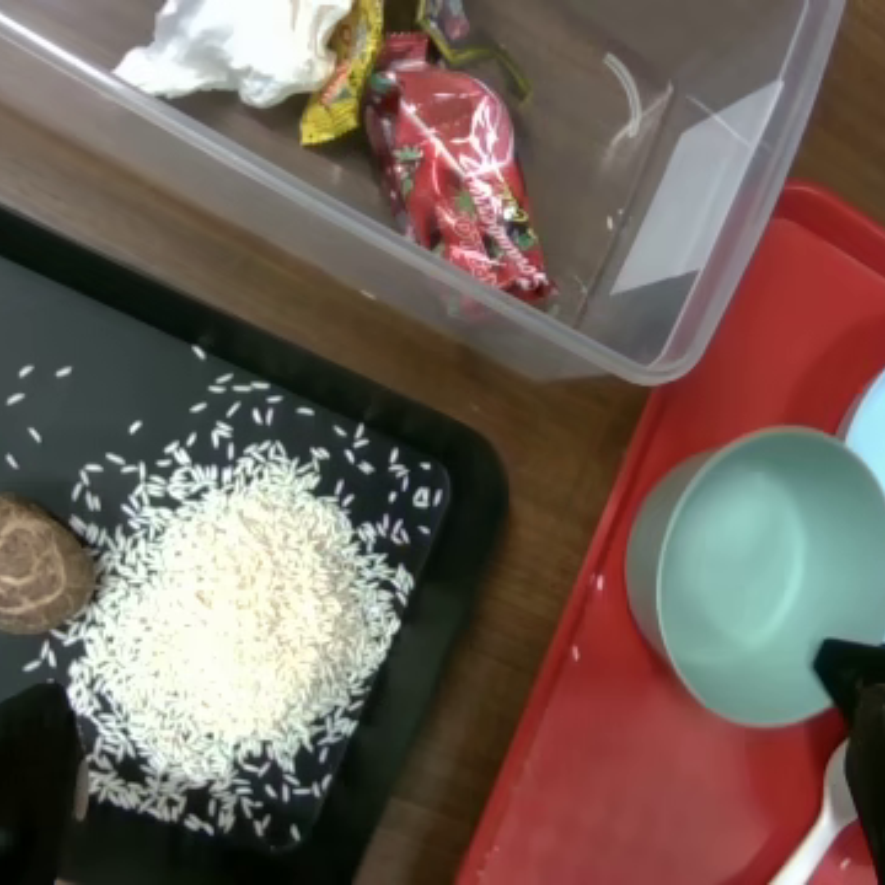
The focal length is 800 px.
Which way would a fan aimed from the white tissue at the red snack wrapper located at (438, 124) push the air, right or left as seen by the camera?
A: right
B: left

A

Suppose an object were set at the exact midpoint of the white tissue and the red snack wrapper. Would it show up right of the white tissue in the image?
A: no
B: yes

B

